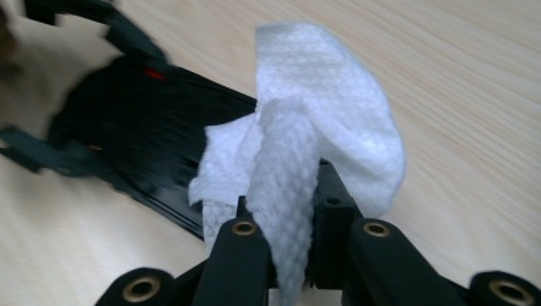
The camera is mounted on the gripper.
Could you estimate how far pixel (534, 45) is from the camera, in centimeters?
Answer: 22.3 cm
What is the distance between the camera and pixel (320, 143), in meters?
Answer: 0.099 m
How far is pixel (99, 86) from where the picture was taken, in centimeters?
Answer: 15.7 cm
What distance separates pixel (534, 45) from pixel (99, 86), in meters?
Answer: 0.287 m
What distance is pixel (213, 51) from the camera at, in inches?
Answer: 8.6 in
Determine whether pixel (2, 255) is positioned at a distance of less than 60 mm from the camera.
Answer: nope
